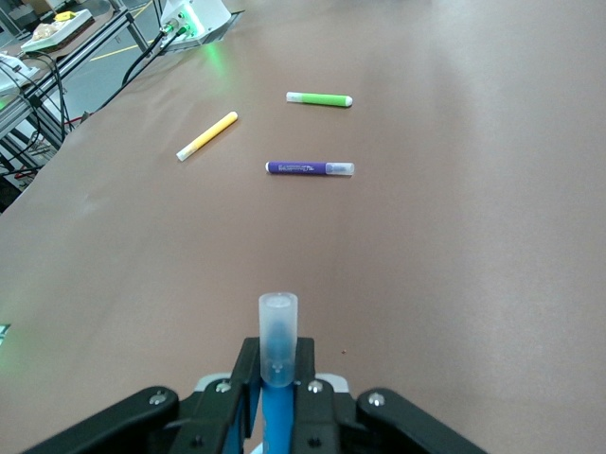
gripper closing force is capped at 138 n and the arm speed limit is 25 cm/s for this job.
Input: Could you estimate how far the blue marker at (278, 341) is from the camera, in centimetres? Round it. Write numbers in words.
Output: fourteen centimetres
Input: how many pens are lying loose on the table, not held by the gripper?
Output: three pens
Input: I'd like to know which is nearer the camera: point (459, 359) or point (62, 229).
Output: point (459, 359)
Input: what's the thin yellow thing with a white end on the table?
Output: it looks like a yellow marker.
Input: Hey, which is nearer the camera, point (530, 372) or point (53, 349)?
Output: point (530, 372)
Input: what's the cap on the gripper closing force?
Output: 138 n
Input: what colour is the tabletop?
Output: the tabletop is a plain brown or tan.
